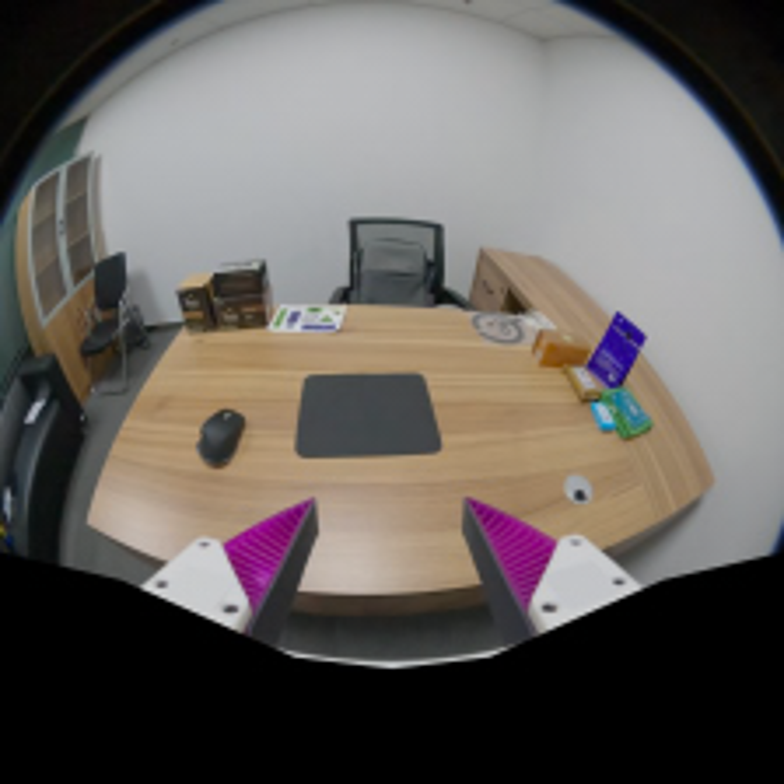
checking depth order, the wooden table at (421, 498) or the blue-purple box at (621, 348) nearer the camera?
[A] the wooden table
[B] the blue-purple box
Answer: A
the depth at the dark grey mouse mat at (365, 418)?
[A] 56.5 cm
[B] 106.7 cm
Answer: A
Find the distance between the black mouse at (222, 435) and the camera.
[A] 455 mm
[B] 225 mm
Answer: A
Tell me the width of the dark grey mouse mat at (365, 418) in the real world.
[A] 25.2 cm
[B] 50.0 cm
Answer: A
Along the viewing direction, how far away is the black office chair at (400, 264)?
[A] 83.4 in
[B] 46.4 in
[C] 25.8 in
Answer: B
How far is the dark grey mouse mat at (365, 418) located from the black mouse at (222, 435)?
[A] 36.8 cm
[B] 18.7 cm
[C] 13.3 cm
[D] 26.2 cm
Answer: D
